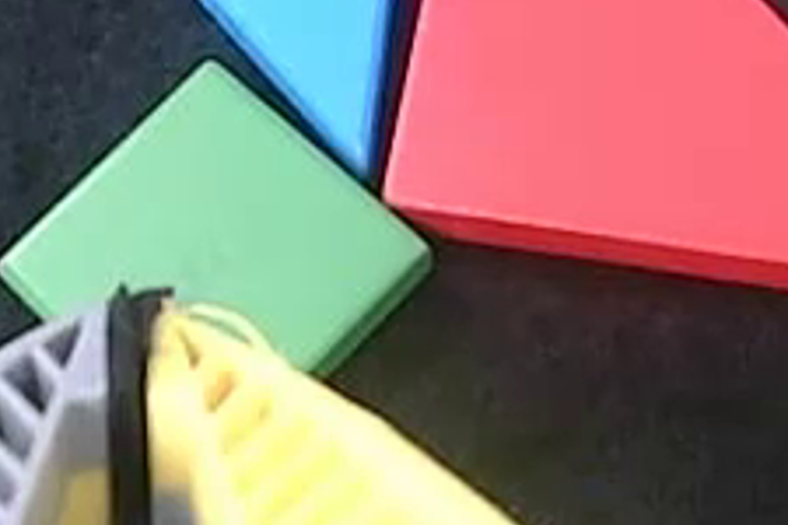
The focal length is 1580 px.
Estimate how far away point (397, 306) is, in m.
0.17
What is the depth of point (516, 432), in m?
0.16
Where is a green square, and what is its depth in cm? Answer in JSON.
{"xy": [215, 222], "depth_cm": 17.0}
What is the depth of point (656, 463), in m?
0.16
